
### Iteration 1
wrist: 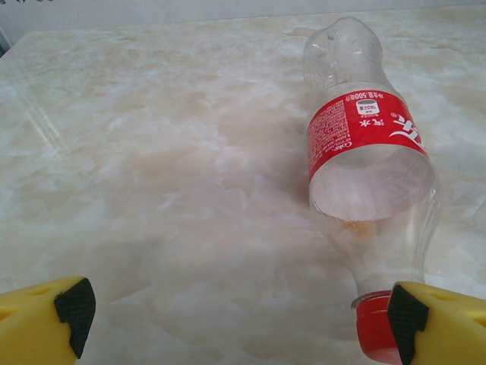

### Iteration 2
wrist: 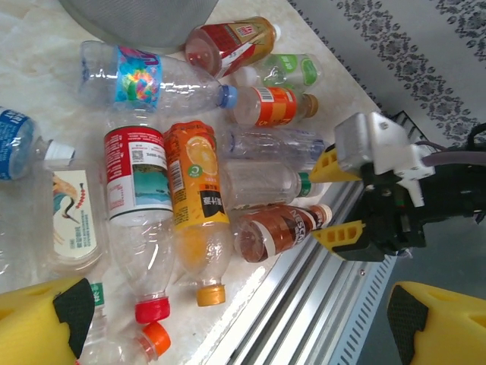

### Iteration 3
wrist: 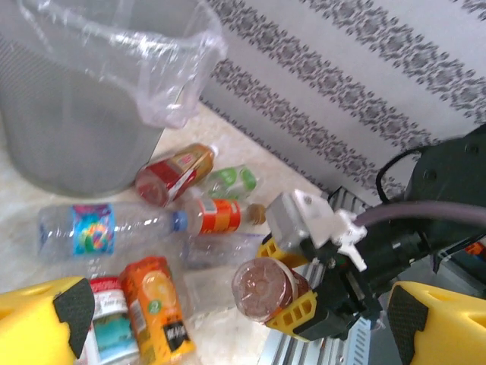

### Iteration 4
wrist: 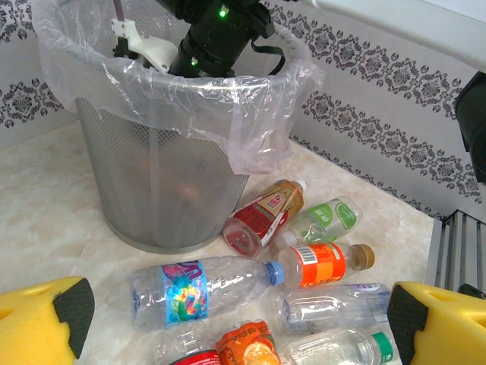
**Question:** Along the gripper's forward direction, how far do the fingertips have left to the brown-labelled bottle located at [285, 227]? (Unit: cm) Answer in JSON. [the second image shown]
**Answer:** {"estimate_cm": 22.4}

